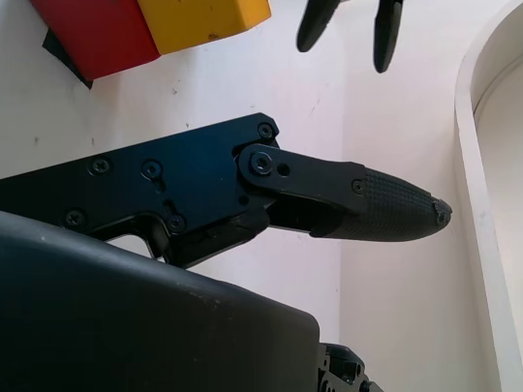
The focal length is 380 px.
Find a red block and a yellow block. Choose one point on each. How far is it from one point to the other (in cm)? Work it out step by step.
Red block: pixel (92, 30), depth ≈ 17.3 cm
Yellow block: pixel (202, 12), depth ≈ 16.2 cm
Gap across the image ≈ 5.3 cm
Depth gap = 17.3 − 16.2 = 1.1 cm
Distance = √(gap across the image² + depth gap²) = √(5.3² + 1.1²) = 5.4 cm
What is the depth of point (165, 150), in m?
0.086
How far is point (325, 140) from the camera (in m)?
0.625
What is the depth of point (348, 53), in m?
1.001
